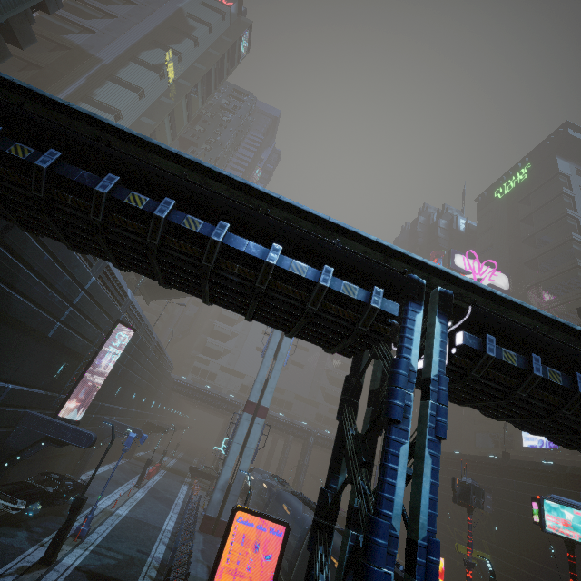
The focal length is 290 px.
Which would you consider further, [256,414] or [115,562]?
[256,414]

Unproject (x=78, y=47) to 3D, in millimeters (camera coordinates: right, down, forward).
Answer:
(-31924, -36572, 43750)

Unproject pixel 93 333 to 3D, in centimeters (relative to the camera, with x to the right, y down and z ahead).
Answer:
(-1222, 267, 1798)

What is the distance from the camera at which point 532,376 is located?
23.6 ft

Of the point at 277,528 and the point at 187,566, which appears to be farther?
the point at 277,528

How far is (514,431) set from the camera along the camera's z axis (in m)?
46.8

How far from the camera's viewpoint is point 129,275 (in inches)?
1191

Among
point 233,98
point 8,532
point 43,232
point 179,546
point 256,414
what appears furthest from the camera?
point 233,98

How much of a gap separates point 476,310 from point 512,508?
112 ft

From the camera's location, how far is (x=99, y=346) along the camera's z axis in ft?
61.8

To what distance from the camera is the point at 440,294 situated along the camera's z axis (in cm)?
758

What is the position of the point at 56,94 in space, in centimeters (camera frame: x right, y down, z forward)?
(-3151, -2637, 3916)

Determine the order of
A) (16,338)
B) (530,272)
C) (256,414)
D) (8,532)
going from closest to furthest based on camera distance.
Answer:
1. (16,338)
2. (8,532)
3. (256,414)
4. (530,272)

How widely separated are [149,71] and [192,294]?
54008 millimetres

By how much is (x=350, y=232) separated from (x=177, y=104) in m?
55.7

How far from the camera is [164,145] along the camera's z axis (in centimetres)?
656

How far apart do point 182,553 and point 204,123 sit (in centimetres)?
7803

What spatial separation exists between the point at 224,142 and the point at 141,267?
240 feet

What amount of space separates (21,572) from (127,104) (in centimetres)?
4997

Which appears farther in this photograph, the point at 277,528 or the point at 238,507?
the point at 277,528

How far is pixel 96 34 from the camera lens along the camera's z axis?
151 ft

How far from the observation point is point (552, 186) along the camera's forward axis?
59969 millimetres

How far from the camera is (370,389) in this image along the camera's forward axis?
8.98 meters
